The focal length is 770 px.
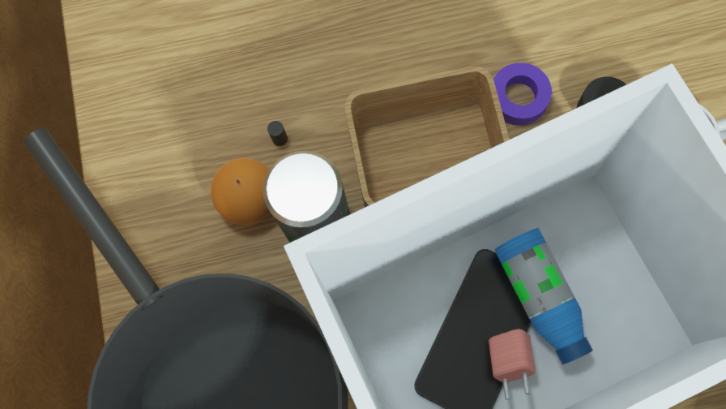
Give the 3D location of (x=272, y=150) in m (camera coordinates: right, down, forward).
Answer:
(-0.091, -0.054, 0.773)

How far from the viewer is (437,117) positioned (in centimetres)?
77.1

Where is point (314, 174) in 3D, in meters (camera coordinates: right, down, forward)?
(-0.040, -0.024, 0.636)

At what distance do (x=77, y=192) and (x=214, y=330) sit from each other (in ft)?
0.60

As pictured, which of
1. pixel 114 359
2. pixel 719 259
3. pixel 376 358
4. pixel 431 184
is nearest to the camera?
pixel 431 184

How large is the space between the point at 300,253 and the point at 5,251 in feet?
2.00

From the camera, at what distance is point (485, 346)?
0.70 m

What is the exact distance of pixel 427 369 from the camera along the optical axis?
0.70 metres

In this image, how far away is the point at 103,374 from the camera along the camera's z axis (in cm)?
62.1

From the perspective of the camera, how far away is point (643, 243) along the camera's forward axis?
0.70 meters

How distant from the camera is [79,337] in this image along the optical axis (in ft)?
3.75

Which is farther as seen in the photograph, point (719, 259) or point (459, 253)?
point (459, 253)

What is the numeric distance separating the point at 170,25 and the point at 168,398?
15.14 inches

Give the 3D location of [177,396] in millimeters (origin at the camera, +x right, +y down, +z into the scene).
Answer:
(-171, 177, 709)

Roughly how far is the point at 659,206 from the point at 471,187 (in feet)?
0.60

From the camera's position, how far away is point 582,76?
778 millimetres

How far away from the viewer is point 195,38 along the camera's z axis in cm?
81.1

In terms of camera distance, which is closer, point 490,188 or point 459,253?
point 490,188

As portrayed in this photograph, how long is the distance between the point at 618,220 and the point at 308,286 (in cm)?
36.0

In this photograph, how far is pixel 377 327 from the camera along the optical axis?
71.8cm

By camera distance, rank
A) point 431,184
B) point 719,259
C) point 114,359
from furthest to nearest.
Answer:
point 114,359
point 719,259
point 431,184

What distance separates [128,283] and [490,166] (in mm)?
307
